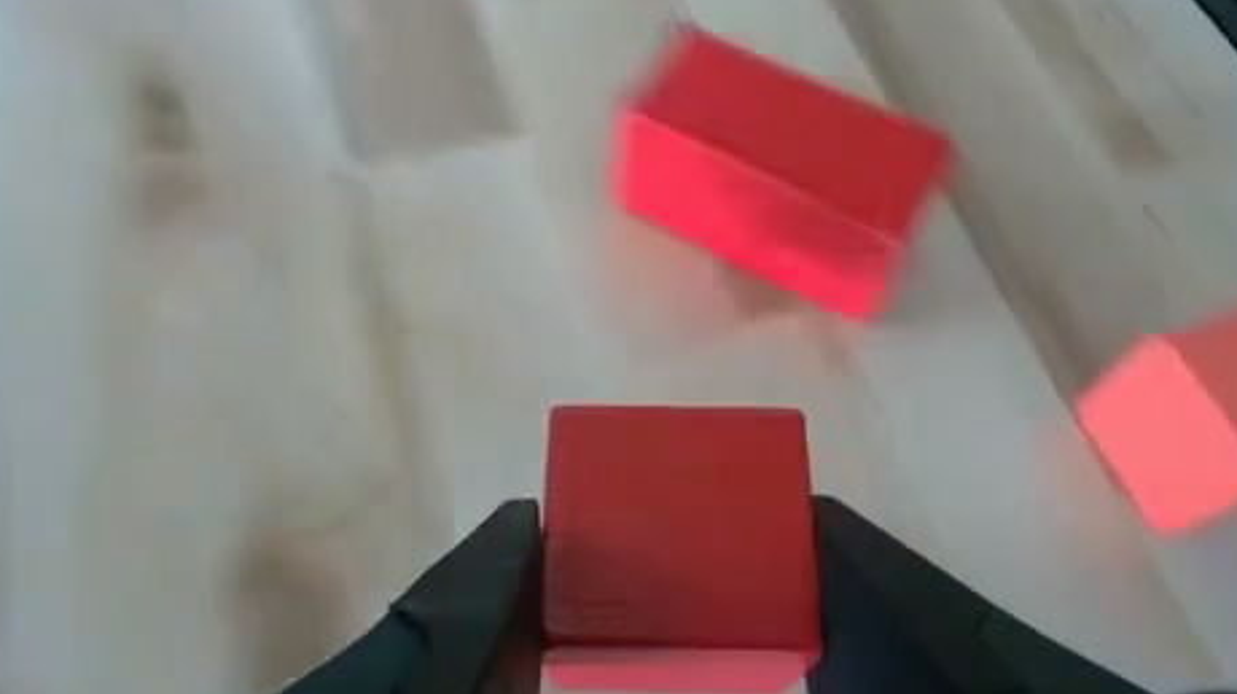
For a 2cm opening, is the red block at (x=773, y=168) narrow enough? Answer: no
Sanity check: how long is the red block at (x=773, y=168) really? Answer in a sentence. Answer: That's around 6.0cm.
